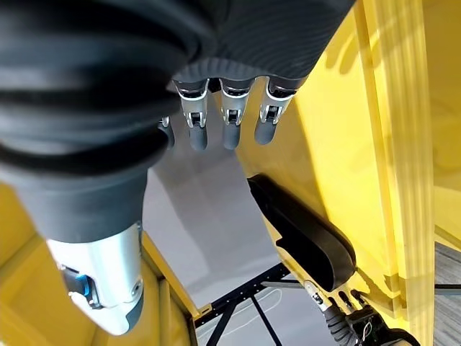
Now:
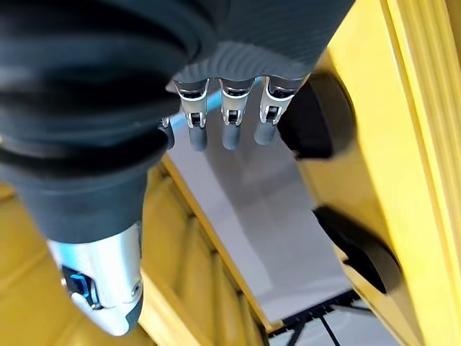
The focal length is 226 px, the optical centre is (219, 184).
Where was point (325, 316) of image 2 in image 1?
[256, 295]
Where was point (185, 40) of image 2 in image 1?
on the gripper
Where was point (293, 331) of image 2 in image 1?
[223, 315]
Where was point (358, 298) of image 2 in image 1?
[288, 273]
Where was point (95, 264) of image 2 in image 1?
on the gripper
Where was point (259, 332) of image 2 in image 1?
[185, 322]
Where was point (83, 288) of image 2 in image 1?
on the gripper
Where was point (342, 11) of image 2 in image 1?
on the gripper
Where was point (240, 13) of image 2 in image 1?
on the gripper
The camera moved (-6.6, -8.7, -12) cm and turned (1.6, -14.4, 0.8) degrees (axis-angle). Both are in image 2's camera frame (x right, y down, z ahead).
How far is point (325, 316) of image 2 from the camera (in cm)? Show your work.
In image 1: (256, 295)
Lens distortion: small
Corrected for the turn = (256, 295) rotated by (-1.6, 14.4, -0.8) degrees = (321, 311)
Parallax in y = 311 - 316 = -5 px, too small to triangulate
Estimated depth: about 87.8 cm
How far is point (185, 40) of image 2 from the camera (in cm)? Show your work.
In image 1: it moves with the camera, so can't triangulate
Estimated depth: about 5.5 cm
